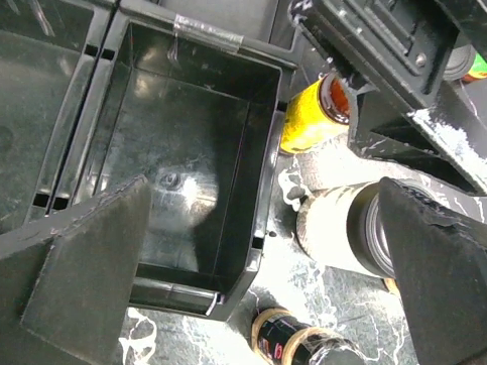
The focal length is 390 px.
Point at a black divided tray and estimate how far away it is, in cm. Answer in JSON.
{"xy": [180, 112], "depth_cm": 31.4}
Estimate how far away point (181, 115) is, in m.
0.31
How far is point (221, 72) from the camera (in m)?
0.29
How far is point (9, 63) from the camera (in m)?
0.28
